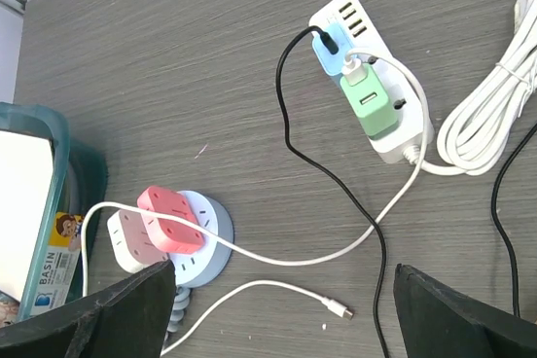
**Report the depth value at the plug at (361, 86). Report lengths in centimetres.**
27.3

**Give me the width of the plug at (361, 86), please. Report lengths in centimetres.**
2.6

